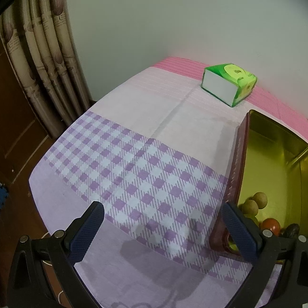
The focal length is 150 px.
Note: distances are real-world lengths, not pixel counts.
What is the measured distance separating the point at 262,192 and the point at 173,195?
0.13 metres

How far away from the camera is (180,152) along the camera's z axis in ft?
0.72

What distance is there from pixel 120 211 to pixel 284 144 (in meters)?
0.33

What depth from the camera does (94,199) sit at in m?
0.18

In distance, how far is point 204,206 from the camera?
175 millimetres

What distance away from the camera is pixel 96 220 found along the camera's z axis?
0.09m

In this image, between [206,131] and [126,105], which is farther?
[126,105]

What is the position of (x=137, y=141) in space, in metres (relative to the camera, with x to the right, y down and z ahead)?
(-0.027, -0.019, 0.235)

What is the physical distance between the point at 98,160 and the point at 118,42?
617mm

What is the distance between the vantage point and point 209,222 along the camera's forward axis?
16.2 centimetres

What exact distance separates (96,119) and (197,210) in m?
0.24

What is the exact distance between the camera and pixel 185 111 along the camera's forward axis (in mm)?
274

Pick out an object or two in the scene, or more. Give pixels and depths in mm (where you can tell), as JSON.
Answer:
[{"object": "curtain", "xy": [44, 59]}, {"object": "green tissue box", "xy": [228, 84], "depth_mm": 257}, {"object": "tin", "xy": [306, 166]}, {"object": "tan fruits", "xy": [259, 200], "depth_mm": 153}]

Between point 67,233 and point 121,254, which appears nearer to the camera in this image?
point 67,233

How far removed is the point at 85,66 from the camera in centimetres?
76.2

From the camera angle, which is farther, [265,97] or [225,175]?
[265,97]

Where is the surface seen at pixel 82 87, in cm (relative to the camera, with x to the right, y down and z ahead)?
(-51.6, -47.7, 88.9)

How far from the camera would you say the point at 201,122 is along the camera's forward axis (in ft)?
0.84
